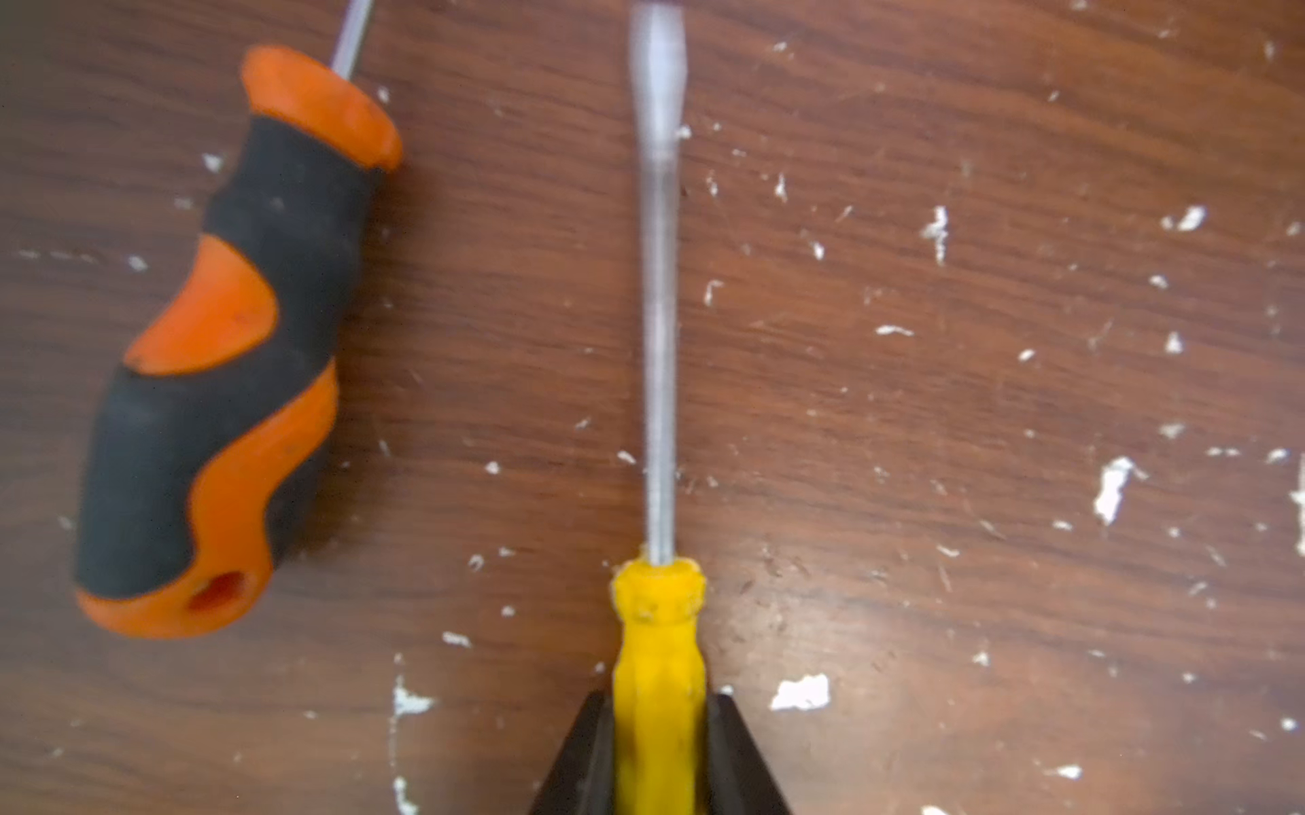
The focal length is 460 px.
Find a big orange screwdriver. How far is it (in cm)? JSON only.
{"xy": [215, 420], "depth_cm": 6.1}
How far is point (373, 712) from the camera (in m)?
0.088
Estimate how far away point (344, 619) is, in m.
0.085
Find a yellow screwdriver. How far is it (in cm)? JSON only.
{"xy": [659, 587], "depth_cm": 7.7}
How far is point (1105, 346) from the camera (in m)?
0.098
